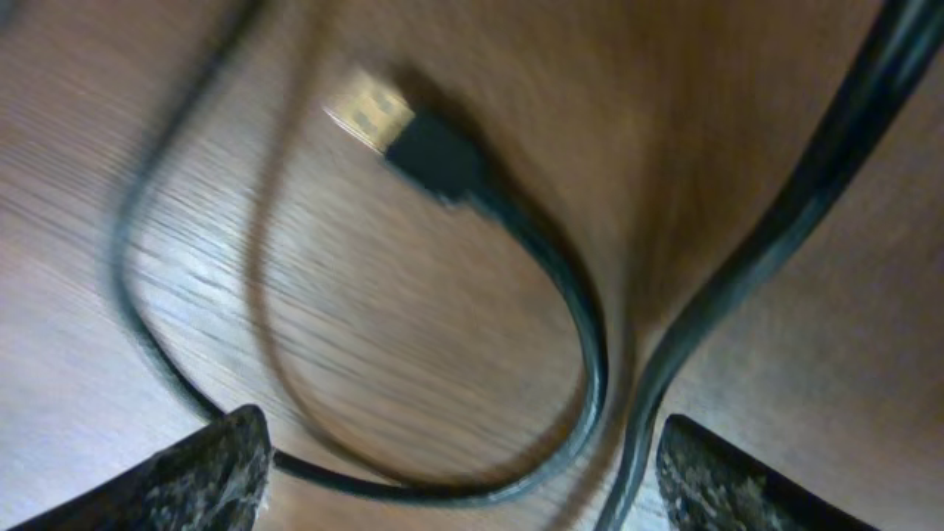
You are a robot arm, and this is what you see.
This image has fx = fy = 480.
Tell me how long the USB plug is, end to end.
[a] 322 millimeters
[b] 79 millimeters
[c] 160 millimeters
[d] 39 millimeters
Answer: [d] 39 millimeters
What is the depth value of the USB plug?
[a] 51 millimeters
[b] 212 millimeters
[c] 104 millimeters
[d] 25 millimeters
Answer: [c] 104 millimeters
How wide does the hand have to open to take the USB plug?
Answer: 15 millimeters
